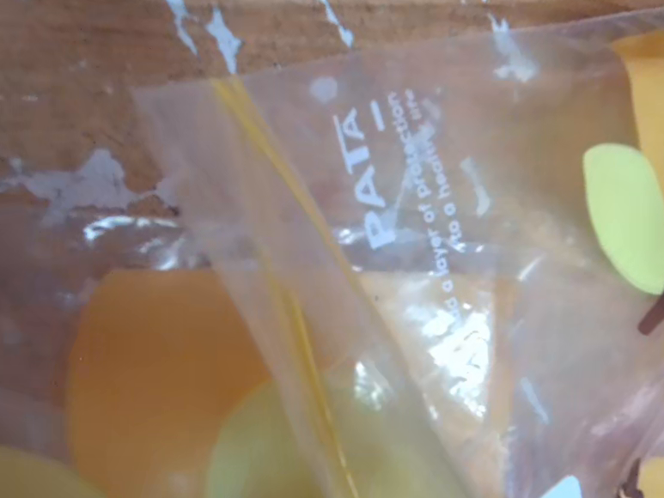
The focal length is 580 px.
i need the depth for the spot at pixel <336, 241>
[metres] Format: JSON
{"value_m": 0.121}
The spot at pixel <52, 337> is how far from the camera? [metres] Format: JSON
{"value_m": 0.099}
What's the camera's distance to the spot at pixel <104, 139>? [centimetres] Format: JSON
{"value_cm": 10.1}
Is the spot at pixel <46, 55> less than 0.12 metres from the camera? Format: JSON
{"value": true}
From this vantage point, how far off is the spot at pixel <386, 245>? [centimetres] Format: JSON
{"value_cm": 12.9}
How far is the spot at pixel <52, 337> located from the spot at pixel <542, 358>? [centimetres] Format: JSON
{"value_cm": 11.5}
